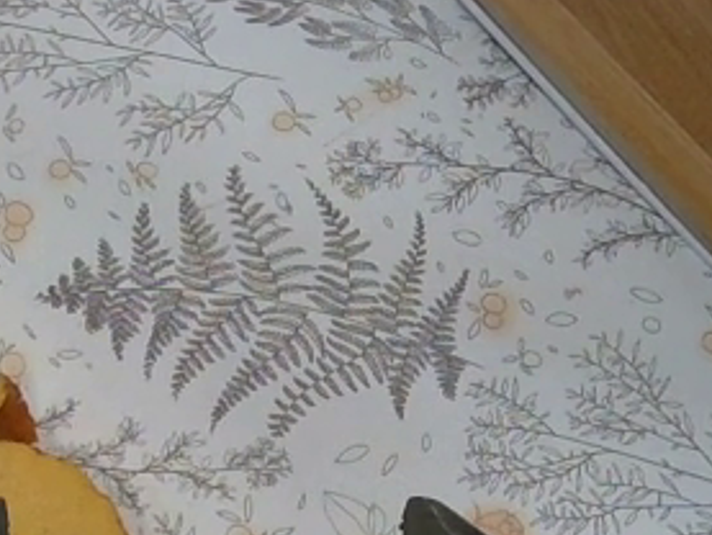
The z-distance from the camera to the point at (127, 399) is 36cm.
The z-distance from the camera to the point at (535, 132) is 40cm.
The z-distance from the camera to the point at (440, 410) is 36cm.
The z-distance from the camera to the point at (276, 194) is 39cm.
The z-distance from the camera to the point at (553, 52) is 40cm.
